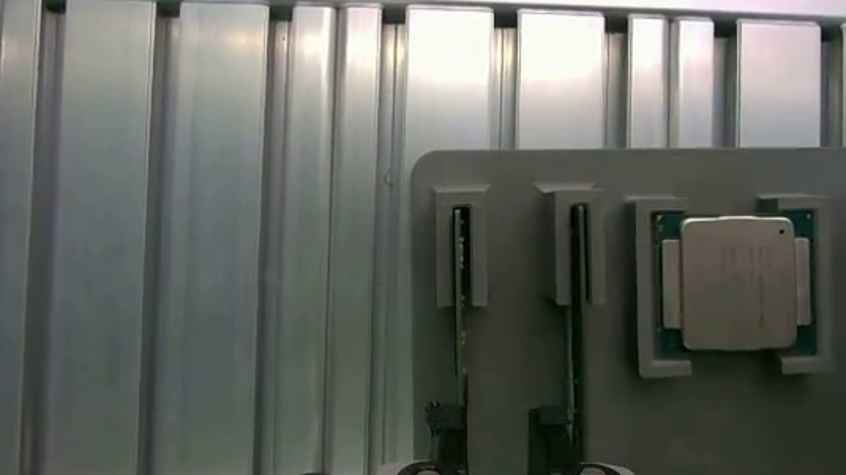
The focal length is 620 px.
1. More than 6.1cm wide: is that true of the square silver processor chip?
No
